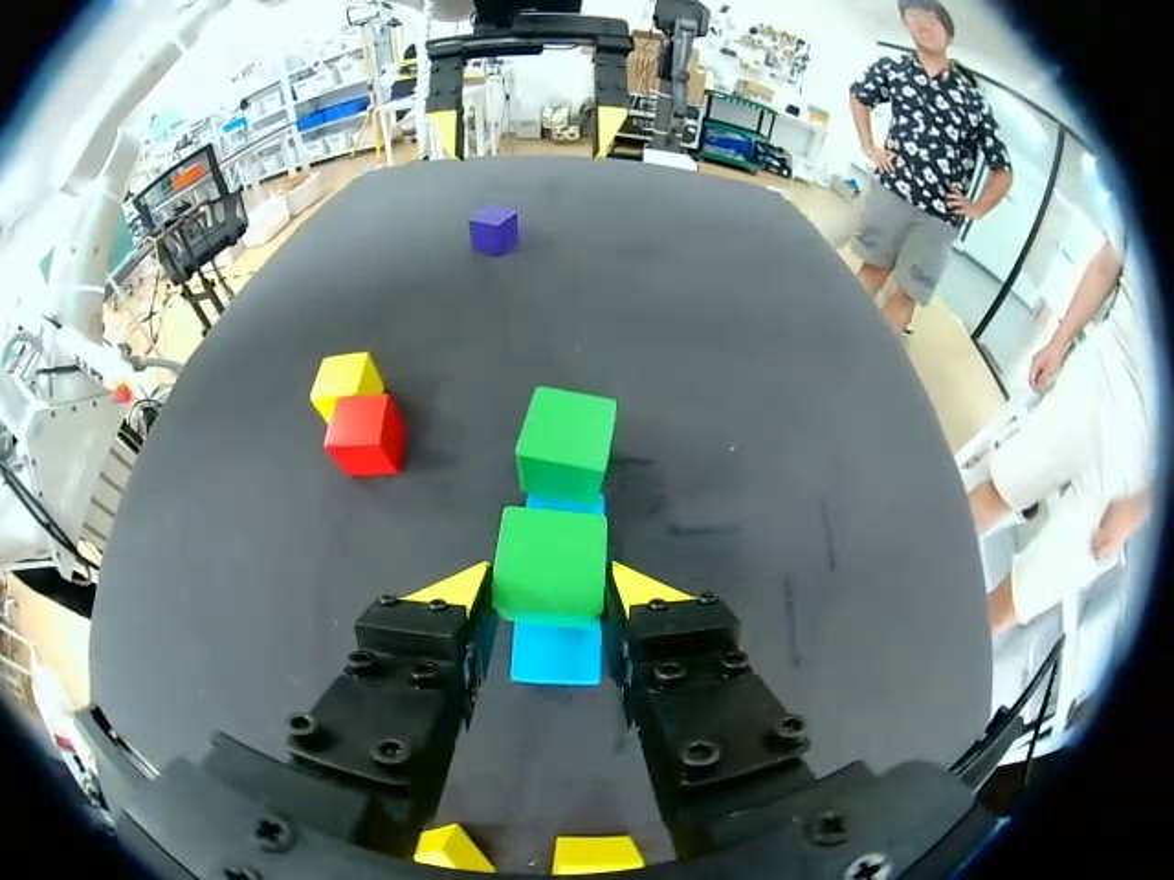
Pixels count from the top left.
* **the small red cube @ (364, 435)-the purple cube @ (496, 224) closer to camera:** the small red cube
